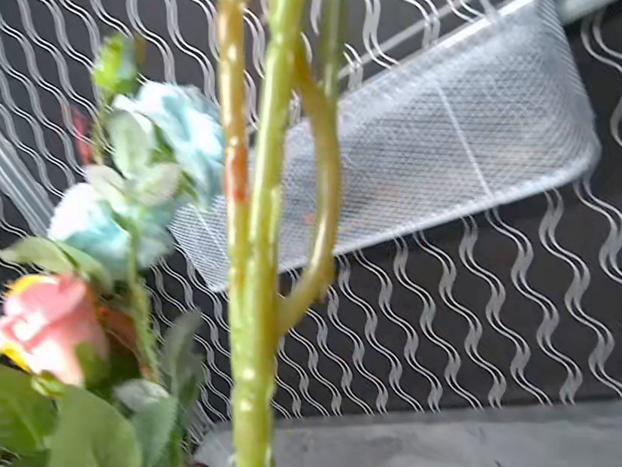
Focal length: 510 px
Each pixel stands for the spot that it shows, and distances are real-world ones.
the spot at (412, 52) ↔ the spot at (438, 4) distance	4.3 cm
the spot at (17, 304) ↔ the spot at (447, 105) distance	31.7 cm
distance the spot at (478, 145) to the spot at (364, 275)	30.9 cm
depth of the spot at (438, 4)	47.6 cm
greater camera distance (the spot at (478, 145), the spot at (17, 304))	The spot at (478, 145)
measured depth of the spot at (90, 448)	21.8 cm
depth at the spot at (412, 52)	50.3 cm
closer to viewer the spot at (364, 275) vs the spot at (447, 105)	The spot at (447, 105)
